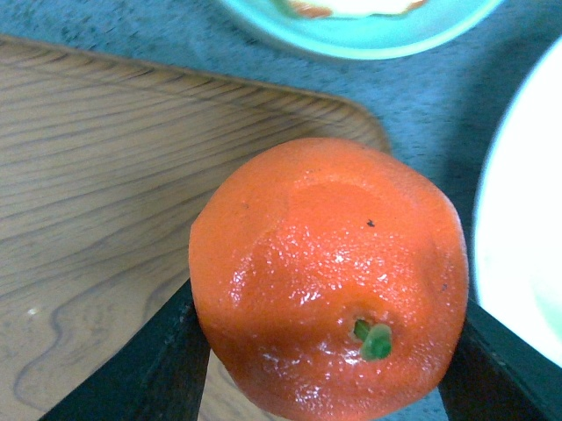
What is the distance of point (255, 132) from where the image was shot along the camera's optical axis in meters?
0.151

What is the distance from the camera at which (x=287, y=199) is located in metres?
0.070

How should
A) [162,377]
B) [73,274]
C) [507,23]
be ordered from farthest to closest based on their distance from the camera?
[507,23] > [73,274] > [162,377]

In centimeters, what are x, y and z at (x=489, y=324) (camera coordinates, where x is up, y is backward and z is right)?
(-2.3, -7.4, 4.5)

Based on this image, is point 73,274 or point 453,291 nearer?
point 453,291

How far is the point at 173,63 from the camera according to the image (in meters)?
0.151

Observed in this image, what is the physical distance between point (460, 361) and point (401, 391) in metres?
0.017

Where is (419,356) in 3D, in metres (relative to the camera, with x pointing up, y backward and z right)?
(-0.028, -0.069, 0.028)

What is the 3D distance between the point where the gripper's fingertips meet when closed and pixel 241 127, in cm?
7.8

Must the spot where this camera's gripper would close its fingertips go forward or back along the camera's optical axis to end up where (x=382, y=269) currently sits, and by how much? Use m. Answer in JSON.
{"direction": "back", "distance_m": 0.035}

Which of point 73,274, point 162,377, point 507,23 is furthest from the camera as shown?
point 507,23

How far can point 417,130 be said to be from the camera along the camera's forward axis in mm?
175

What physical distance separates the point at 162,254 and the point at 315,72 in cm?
10.8

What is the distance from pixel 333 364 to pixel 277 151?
0.155ft

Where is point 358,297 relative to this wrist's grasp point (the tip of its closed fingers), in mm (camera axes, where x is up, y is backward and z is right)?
(3, 35, 5)

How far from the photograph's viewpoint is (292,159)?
77 mm

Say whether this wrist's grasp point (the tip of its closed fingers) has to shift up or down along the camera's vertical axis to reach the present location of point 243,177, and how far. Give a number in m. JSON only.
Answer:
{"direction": "up", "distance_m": 0.027}

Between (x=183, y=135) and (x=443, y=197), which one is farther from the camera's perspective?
(x=183, y=135)

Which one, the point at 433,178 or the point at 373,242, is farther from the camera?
the point at 433,178

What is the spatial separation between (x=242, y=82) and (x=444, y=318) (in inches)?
4.78

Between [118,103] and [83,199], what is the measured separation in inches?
1.61

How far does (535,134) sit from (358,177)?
0.128m

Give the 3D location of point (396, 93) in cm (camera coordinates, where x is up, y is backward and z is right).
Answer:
(6.0, -17.2, 5.7)

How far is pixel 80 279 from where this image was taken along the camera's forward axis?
0.473ft

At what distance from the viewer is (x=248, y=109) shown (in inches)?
5.87

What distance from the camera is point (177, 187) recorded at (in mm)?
146

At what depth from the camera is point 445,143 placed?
0.179 metres
